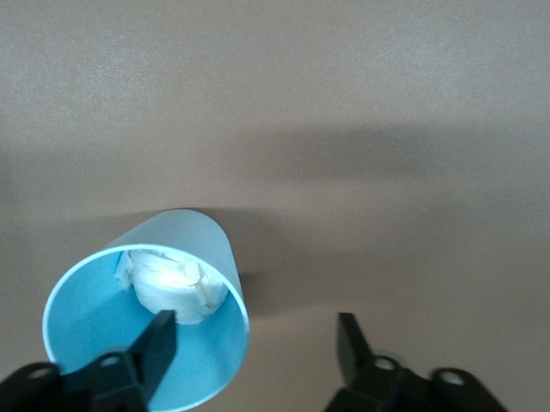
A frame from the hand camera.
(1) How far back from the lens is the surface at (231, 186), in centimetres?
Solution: 19.7 cm
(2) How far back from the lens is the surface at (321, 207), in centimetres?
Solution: 20.6 cm
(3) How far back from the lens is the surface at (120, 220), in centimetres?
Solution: 19.7 cm
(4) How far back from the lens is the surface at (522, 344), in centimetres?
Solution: 25.4 cm
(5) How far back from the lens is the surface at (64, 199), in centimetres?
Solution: 19.0 cm
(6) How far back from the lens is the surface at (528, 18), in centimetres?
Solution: 18.7 cm
